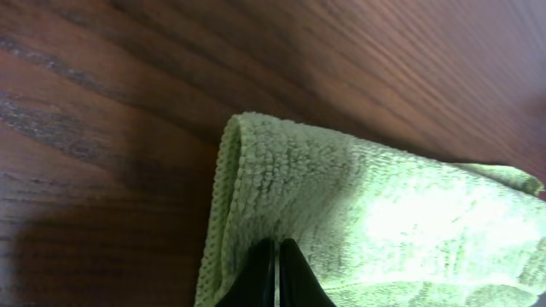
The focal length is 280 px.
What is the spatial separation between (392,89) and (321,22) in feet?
0.190

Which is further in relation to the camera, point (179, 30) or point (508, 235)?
point (508, 235)

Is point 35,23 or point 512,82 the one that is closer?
point 35,23

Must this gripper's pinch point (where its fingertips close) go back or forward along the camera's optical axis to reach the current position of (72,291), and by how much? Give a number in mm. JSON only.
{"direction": "back", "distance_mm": 20}

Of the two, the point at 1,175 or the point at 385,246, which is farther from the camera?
the point at 385,246

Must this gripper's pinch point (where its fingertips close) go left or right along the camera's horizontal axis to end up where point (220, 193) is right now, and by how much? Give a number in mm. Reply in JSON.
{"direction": "left", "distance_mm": 17}

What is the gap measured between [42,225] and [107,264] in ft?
0.066

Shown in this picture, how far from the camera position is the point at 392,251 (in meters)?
0.143

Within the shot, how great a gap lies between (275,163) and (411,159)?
0.079m

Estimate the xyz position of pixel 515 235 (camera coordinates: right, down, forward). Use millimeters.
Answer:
(187, 63, 212)

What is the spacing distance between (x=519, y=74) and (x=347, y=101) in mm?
238

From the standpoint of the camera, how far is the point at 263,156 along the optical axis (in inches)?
3.63

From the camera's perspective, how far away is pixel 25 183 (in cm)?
6.9

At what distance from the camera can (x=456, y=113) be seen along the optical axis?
193mm

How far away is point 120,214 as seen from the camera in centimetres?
8.1

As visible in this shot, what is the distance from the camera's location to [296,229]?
0.351 feet

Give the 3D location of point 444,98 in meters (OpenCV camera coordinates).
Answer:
(0.112, -0.037, 0.183)

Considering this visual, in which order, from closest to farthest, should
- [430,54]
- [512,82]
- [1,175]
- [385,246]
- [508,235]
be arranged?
[1,175]
[385,246]
[430,54]
[508,235]
[512,82]

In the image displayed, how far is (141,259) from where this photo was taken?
8.4cm

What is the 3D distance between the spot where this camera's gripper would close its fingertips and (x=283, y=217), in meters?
0.013

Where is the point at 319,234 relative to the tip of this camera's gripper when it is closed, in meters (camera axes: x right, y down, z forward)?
(0.019, 0.000, 0.019)

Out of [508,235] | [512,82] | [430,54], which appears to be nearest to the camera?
[430,54]

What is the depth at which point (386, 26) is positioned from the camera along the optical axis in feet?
0.482

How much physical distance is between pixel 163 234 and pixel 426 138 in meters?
0.158

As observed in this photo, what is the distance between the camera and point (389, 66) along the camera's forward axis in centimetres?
14.9

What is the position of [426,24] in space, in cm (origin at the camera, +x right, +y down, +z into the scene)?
(9.4, -8.0, 16.9)

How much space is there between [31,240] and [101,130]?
0.033 meters
